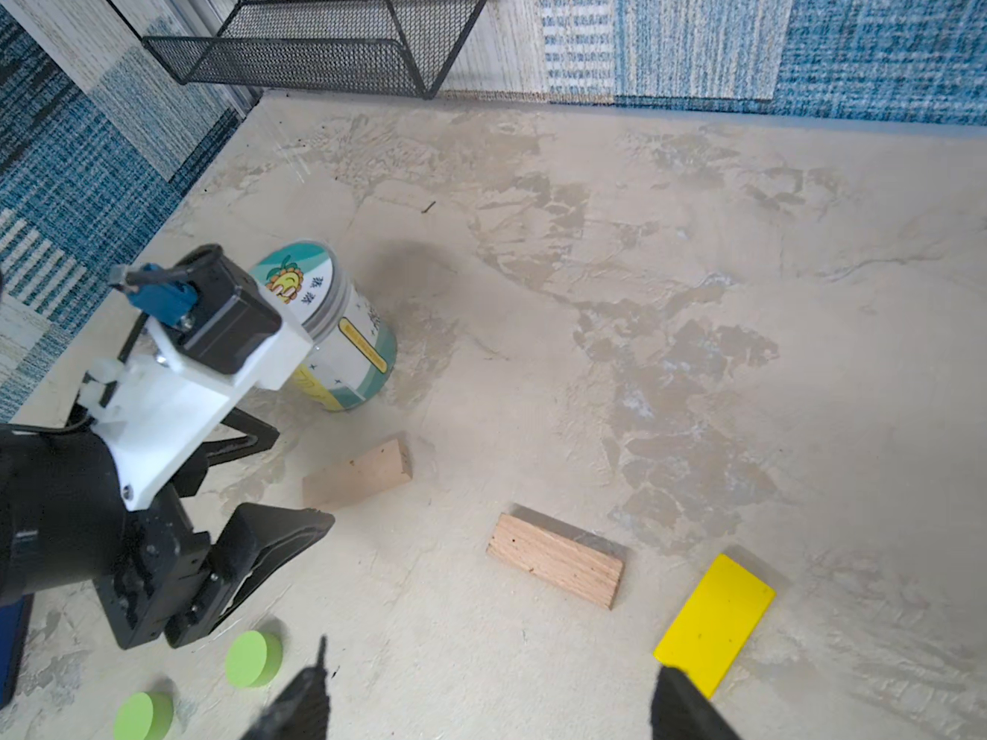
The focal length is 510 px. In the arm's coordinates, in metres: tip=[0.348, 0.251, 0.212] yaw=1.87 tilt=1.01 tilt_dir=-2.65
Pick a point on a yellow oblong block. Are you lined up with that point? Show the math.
Yellow oblong block: pixel (719, 617)
Going straight down, the gripper lands at: (594, 714)
Offset right in the image ≈ 0.066 m
Offset up in the image ≈ 0.039 m
Image right, in the arm's axes = (cos(yaw), sin(yaw)) = (cos(1.87), sin(1.87)) = (-0.295, 0.956)
Image up, in the arm's axes = (-sin(yaw), cos(yaw)) = (-0.956, -0.295)
Move = offset right × image right + offset up × image up = 0.066 × (-0.295, 0.956) + 0.039 × (-0.956, -0.295) = (-0.057, 0.052) m
New position = tip + move = (0.348, 0.251) + (-0.057, 0.052) = (0.291, 0.303) m
Length of the move = √((-0.057)² + 0.052²) = 0.077 m
Lined up (within 0.02 m)? 0.077 ≥ 0.02, so no
